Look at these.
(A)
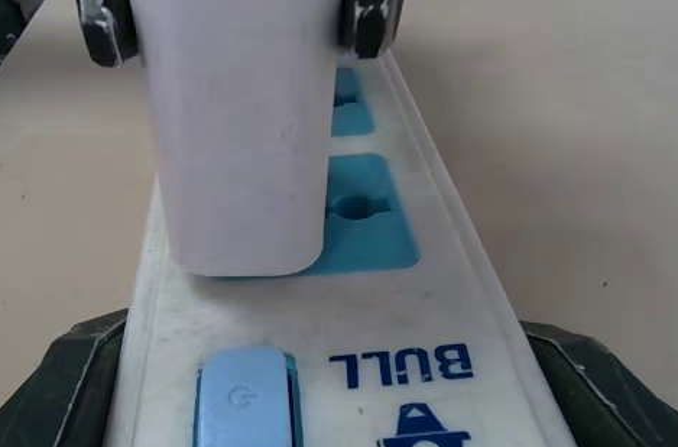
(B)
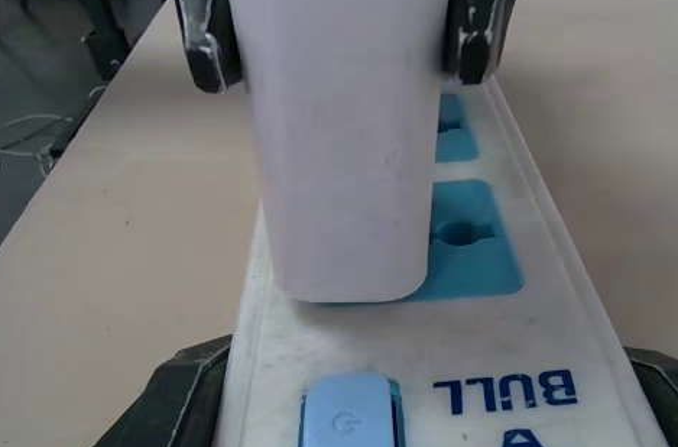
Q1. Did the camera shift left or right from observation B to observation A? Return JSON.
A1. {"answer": "right"}

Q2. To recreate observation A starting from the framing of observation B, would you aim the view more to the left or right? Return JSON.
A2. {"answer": "right"}

